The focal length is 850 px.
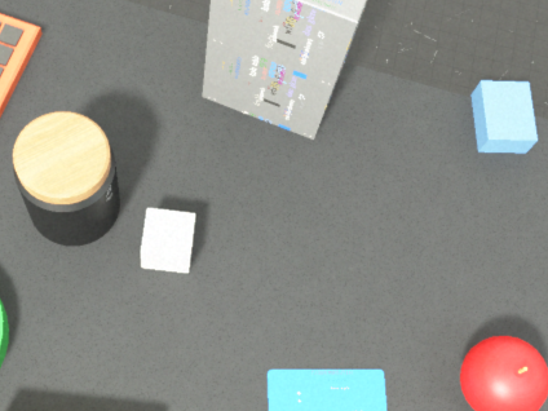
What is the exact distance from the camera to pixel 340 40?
0.561 metres

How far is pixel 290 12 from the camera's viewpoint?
0.553 metres

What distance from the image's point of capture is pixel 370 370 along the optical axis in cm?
62.4

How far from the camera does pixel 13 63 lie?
667mm

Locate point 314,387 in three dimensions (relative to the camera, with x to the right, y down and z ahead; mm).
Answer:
(30, 132, 614)

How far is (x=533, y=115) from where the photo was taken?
69.6 centimetres

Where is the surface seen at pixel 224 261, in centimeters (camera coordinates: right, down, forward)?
(-3.8, 4.3, 64.2)

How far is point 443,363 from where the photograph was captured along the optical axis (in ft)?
2.079

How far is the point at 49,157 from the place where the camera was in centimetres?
55.4

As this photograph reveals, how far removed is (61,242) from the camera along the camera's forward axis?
61.9 cm

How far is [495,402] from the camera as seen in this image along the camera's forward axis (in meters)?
0.581

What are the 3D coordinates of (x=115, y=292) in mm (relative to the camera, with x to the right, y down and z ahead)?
(-117, 65, 623)
